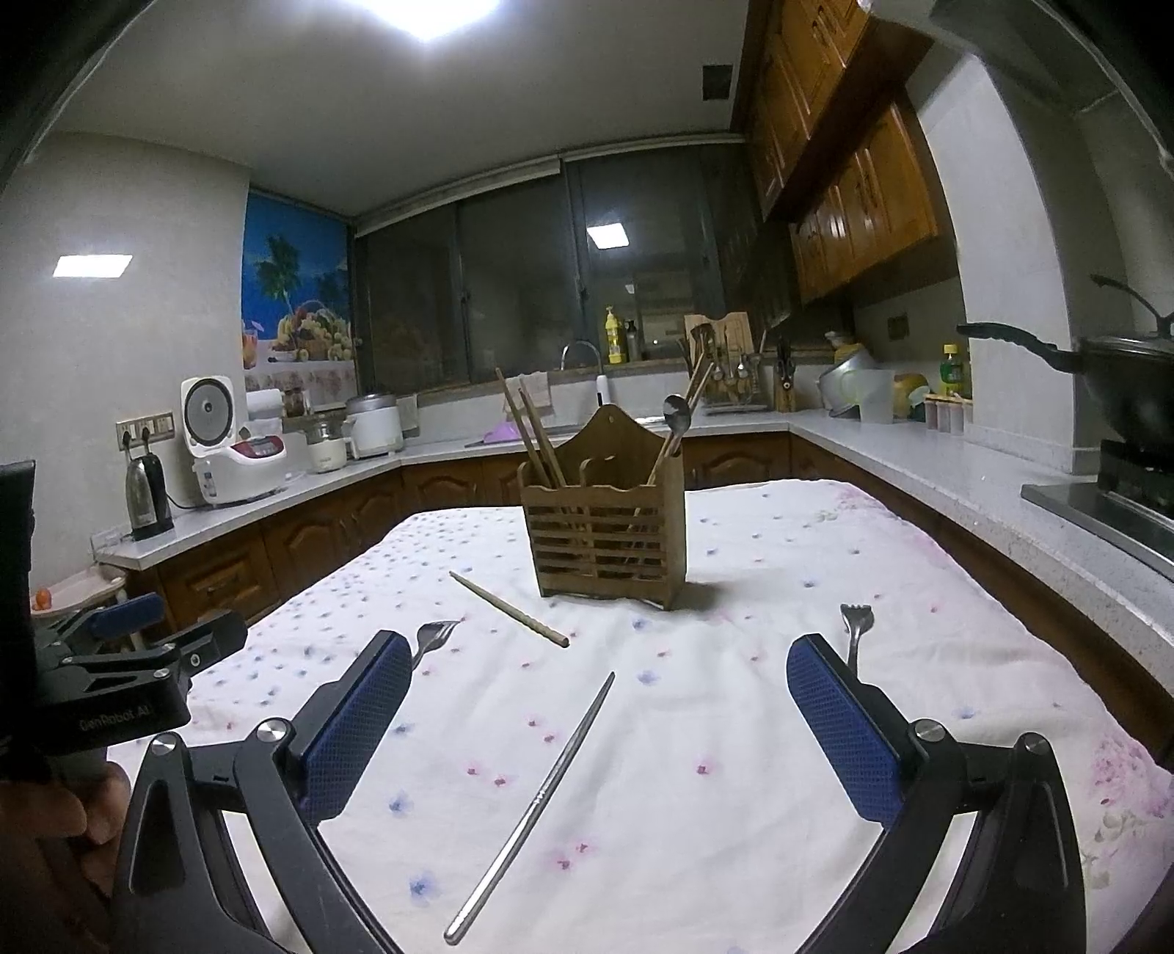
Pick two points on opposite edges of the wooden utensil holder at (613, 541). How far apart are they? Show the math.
True size ~ 18.9 cm
Edge pixels: (598, 410), (604, 597)
Size in the image = sqrt((604 - 598)**2 + (597 - 410)**2) = 187 px
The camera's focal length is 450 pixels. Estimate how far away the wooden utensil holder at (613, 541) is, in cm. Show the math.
Depth = focal length * true size / size in the image = 450 * 18.9 / 187 = 45.5 cm
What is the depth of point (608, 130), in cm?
166.3
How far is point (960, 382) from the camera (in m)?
0.934
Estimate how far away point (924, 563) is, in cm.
38.9
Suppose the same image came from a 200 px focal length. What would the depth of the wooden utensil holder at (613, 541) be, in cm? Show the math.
Depth = focal length * true size / size in the image = 200 * 18.9 / 187 = 20.2 cm
